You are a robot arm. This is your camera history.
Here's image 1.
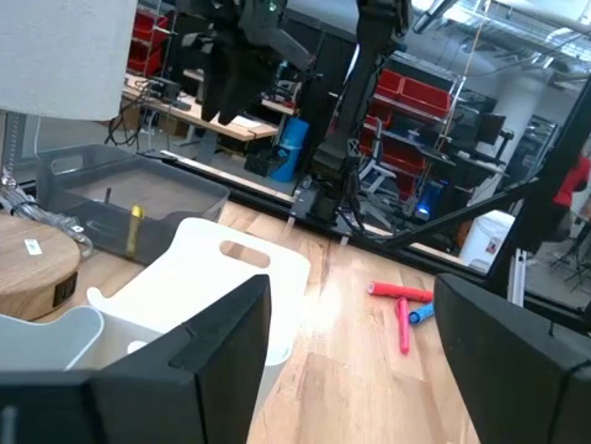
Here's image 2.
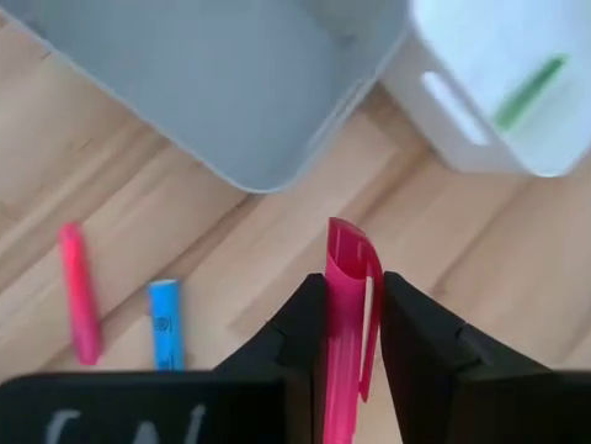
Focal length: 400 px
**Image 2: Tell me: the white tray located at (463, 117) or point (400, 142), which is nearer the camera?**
The white tray located at (463, 117)

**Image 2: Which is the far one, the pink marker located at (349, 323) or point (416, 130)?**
Point (416, 130)

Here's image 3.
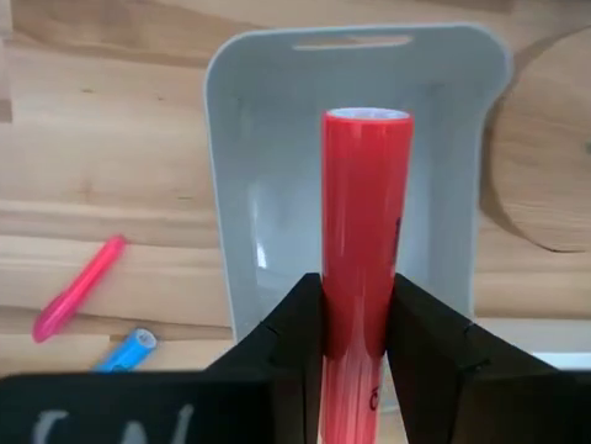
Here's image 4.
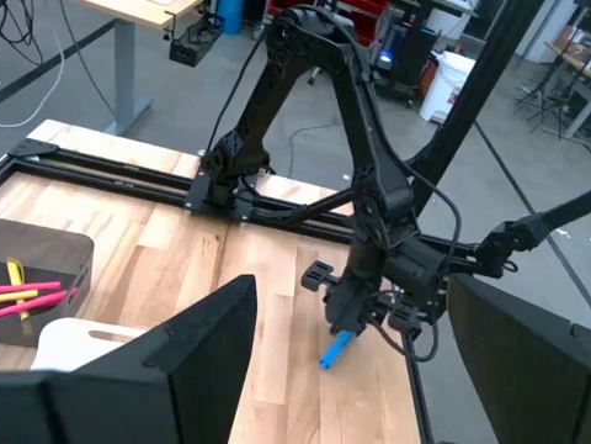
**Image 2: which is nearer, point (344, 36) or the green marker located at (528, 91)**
Point (344, 36)

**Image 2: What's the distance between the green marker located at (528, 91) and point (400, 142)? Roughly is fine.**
12 cm

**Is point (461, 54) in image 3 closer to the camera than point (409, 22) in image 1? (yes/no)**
Yes

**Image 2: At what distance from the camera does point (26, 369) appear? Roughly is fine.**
26 cm

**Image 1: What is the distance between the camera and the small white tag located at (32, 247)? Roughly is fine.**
37 cm

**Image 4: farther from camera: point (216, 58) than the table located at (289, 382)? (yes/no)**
Yes

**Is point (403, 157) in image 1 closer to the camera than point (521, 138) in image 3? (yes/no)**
No

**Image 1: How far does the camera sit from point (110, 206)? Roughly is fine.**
45 cm

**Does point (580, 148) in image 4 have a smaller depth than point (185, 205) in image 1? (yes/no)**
No

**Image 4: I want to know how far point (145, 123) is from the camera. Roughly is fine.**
261 cm

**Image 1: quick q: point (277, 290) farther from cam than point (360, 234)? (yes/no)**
No

